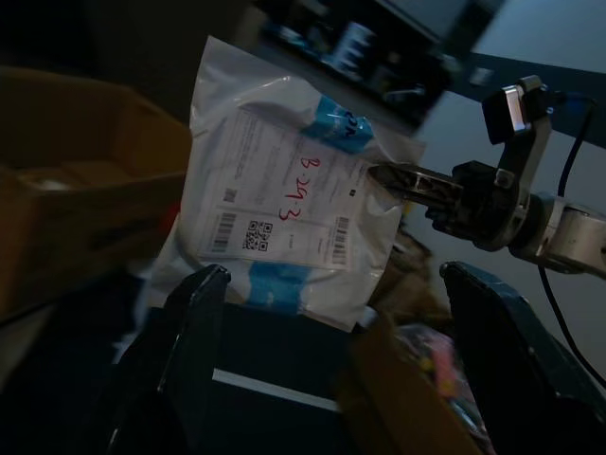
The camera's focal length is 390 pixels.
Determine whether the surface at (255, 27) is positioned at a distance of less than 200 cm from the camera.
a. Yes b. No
a. Yes
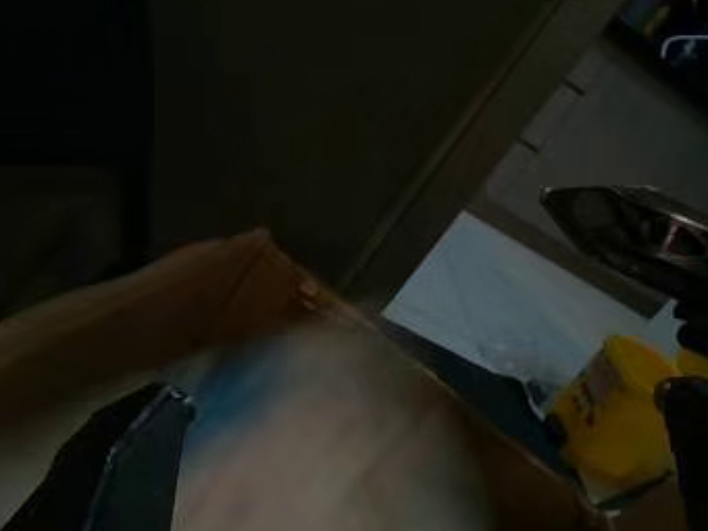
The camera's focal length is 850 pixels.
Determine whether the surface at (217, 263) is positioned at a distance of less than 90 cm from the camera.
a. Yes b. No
a. Yes
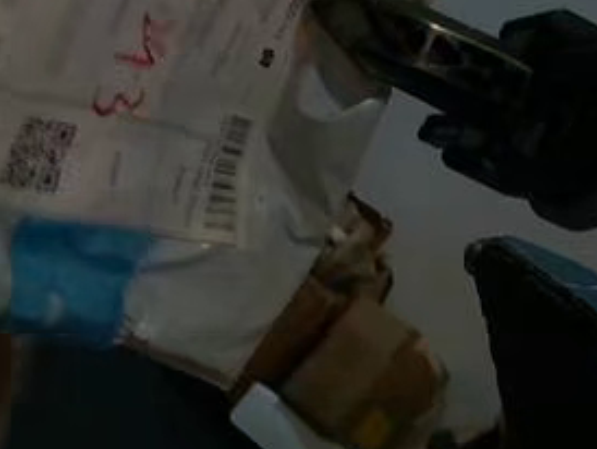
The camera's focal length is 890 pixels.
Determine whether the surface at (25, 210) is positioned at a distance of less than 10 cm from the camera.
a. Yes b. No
b. No
